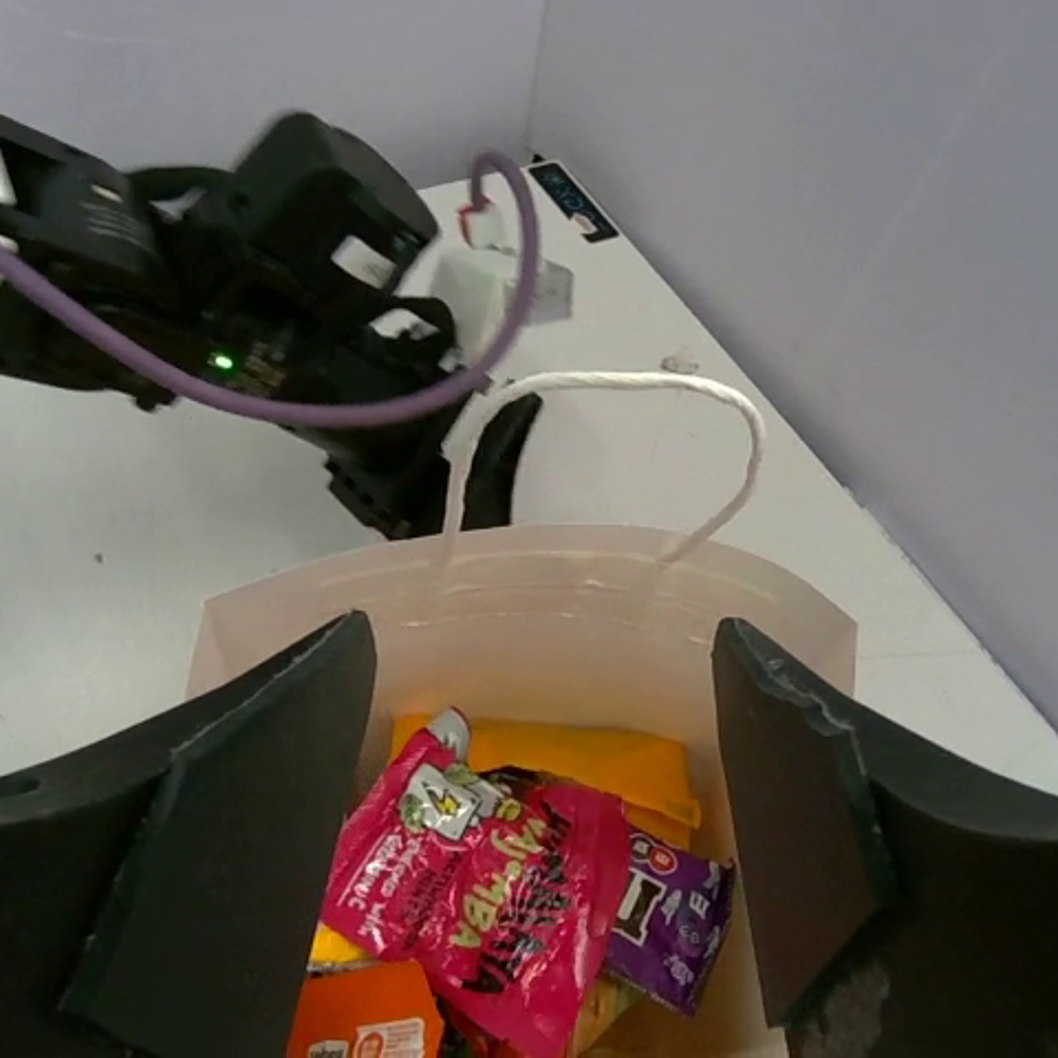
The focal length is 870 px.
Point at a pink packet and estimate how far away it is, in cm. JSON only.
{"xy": [477, 869], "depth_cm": 30.0}
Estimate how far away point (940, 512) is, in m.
0.616
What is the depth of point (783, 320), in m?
0.672
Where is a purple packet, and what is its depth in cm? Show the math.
Position in the image: (662, 915)
Opposite edges: (637, 987), (690, 854)
Size in the image = √((690 - 637)² + (987 - 854)²) = 143 px
Physical size ≈ 5.1 cm
Distance = focal length · physical size / size in the image = 870 · 5.1 / 143 = 31.0 cm
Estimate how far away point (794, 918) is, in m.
0.097
